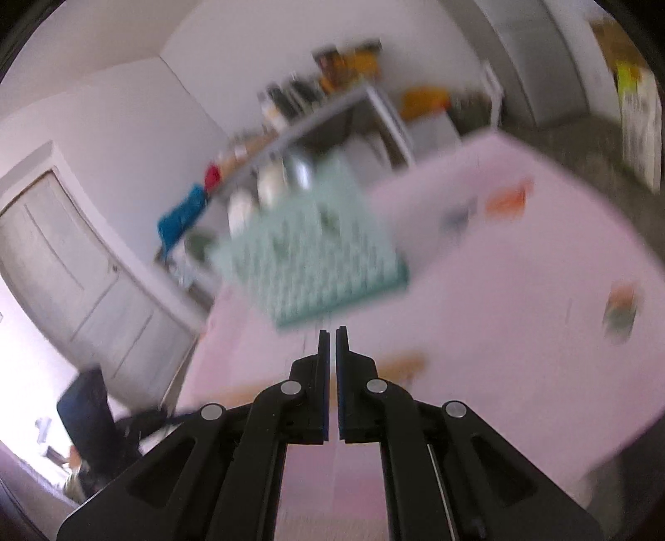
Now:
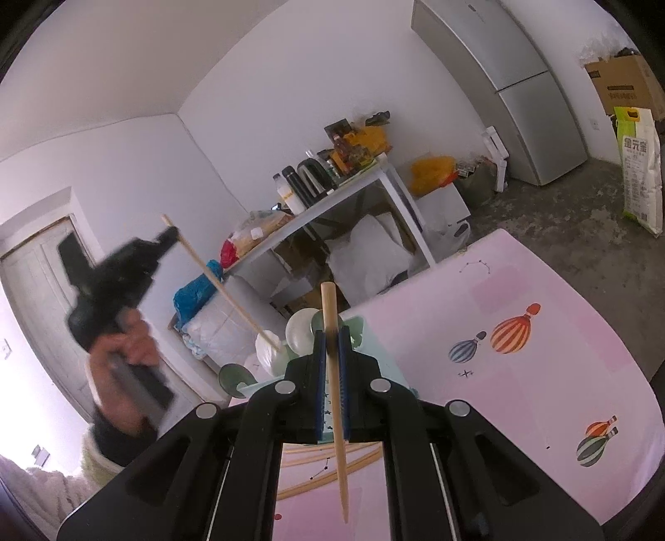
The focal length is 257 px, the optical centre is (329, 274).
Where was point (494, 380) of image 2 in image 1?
[491, 249]
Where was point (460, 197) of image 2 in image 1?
[452, 126]
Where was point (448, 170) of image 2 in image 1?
[441, 99]
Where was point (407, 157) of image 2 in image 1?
[398, 85]
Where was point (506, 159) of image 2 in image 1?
[501, 96]
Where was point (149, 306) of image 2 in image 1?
[134, 241]
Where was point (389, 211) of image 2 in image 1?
[377, 130]
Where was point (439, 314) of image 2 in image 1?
[426, 198]
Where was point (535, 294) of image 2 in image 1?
[529, 175]
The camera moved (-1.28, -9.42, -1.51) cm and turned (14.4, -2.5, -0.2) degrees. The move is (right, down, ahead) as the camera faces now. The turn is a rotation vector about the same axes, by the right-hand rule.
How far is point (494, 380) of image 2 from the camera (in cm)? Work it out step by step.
Same point in image 1: (491, 249)
Lens distortion: too large to triangulate
Estimated depth ≈ 23.8 cm
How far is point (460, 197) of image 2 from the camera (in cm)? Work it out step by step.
Same point in image 1: (452, 126)
Lens distortion: too large to triangulate
Estimated depth ≈ 160.8 cm
